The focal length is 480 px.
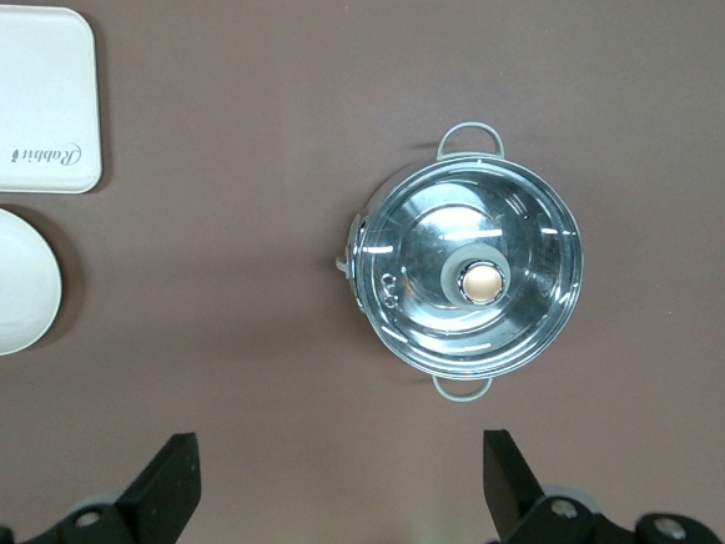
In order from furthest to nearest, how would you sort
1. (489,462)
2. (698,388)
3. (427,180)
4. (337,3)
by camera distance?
(698,388)
(337,3)
(427,180)
(489,462)

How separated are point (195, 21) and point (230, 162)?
0.570 feet

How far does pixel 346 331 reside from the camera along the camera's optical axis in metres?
0.656

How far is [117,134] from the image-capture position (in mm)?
612

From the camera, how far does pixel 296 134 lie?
0.610 m

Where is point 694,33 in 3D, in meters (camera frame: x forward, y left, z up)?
(0.584, -0.415, 0.299)

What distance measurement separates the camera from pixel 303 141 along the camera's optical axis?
24.08 inches

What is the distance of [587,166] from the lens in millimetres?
615

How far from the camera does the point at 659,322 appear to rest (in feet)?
2.136

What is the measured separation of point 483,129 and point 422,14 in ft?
0.527

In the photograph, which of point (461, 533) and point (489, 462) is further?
point (461, 533)

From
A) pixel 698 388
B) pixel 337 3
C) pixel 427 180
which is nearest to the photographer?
pixel 427 180

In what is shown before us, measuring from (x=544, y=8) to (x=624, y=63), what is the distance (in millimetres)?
123

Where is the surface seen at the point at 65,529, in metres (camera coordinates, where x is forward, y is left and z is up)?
(0.102, 0.062, -0.054)

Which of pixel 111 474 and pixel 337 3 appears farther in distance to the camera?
pixel 111 474

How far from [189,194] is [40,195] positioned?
0.192 meters

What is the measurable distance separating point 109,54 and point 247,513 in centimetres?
64.7

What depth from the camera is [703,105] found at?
0.599 m

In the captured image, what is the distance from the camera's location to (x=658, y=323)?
2.137ft

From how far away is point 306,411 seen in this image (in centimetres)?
67.7

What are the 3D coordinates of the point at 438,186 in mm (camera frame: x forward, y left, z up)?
(574, -91, 102)

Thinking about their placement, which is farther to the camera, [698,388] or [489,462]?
[698,388]

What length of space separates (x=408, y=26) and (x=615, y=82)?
0.271m
